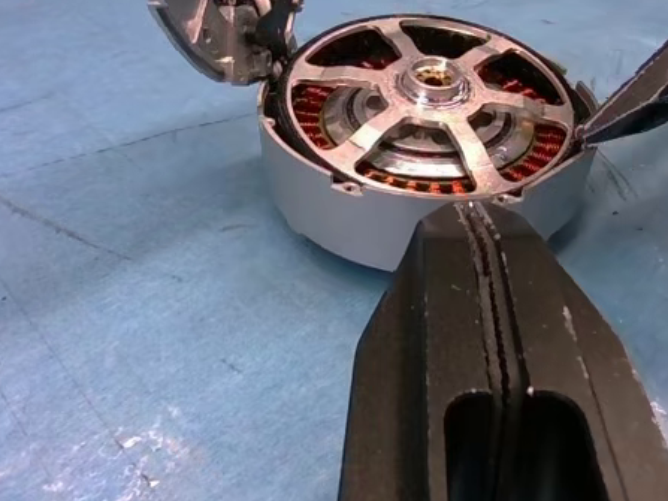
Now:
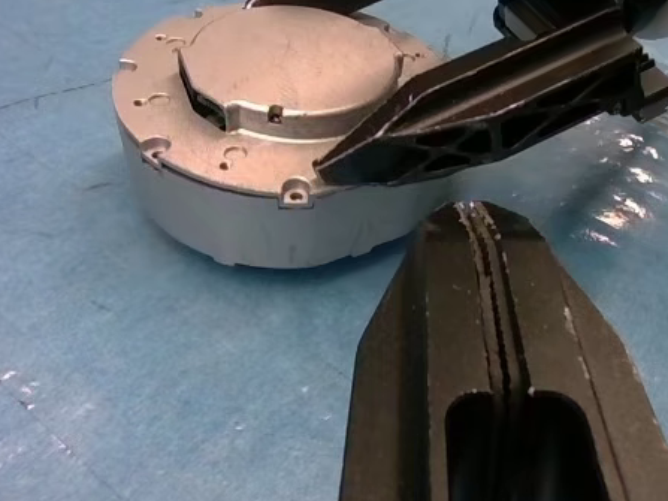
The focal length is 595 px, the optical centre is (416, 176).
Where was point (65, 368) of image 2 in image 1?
[190, 438]
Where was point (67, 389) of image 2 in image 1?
[192, 465]
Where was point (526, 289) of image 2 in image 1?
on the gripper
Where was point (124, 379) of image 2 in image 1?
[254, 459]
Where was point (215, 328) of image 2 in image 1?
hidden
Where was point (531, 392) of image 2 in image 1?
on the gripper
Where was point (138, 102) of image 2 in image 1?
moved
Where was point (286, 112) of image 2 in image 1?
moved
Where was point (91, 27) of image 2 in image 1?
hidden
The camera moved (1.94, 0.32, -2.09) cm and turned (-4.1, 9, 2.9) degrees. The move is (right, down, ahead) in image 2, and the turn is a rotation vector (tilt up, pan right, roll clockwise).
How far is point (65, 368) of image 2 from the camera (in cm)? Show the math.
In image 1: (190, 438)
Lens distortion: small
Corrected for the turn = (190, 438) rotated by (4.1, -9, -2.9) degrees = (98, 419)
Shift in y = 419 − 368 = 51 px
Pixels from centre = 419 − 176 = 243 px
Depth = (focal length × move down − pixels from centre × move ahead) ÷ shift = (595 × 0.32 − 243 × (-2.09)) ÷ 51 = (190.4 − (-507.87)) ÷ 51 = 698.27 ÷ 51 = 13.7 cm
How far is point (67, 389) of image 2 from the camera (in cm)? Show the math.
In image 1: (192, 465)
Lens distortion: small
Corrected for the turn = (192, 465) rotated by (4.1, -9, -2.9) degrees = (102, 446)
Shift in y = 446 − 389 = 57 px
Pixels from centre = 446 − 176 = 270 px
Depth = (focal length × move down − pixels from centre × move ahead) ÷ shift = (595 × 0.32 − 270 × (-2.09)) ÷ 57 = (190.4 − (-564.3)) ÷ 57 = 754.7 ÷ 57 = 13.2 cm
